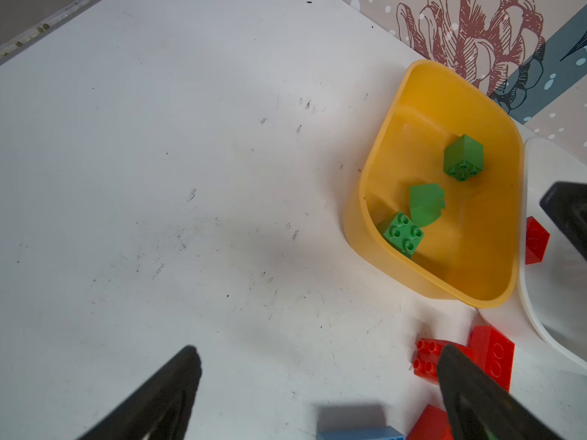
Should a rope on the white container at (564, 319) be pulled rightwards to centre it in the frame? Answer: No
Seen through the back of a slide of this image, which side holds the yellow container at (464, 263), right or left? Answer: Left
